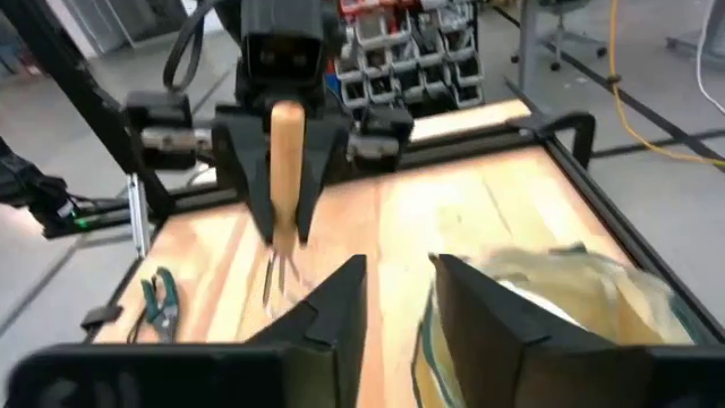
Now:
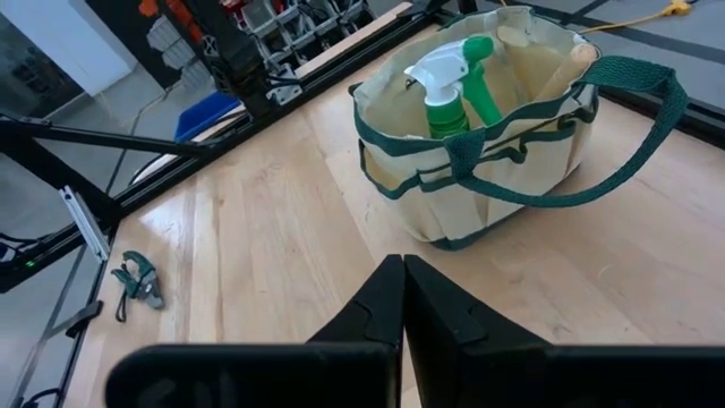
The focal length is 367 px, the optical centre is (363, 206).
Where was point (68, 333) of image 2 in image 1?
[84, 326]
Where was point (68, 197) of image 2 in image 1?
[132, 185]
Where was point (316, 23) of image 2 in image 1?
[422, 52]
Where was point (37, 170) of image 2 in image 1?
[116, 153]
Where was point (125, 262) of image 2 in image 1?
[156, 275]
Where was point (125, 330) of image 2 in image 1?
hidden
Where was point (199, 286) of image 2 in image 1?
hidden
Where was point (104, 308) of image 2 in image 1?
[123, 316]
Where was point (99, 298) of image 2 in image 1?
[121, 302]
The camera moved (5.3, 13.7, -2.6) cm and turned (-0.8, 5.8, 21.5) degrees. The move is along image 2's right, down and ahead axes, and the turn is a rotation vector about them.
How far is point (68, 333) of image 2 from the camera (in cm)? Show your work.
In image 1: (84, 326)
Lens distortion: small
Without the rotation = (84, 326) rotated by (0.8, -5.8, -21.5) degrees = (93, 437)
Disparity in y = 437 - 333 = 104 px
Pixels from centre = 437 - 206 = 231 px
Depth = (focal length · move down - pixels from centre · move ahead) / disparity = (367 · 13.7 - 231 · (-2.6)) / 104 = (5027.9 - (-600.6)) / 104 = 5628.5 / 104 = 54.1 cm
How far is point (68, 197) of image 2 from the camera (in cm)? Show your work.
In image 1: (132, 185)
Lens distortion: small
Without the rotation = (132, 185) rotated by (0.8, -5.8, -21.5) degrees = (86, 278)
Disparity in y = 278 - 197 = 81 px
Pixels from centre = 278 - 206 = 72 px
Depth = (focal length · move down - pixels from centre · move ahead) / disparity = (367 · 13.7 - 72 · (-2.6)) / 81 = (5027.9 - (-187.2)) / 81 = 5215.1 / 81 = 64.4 cm
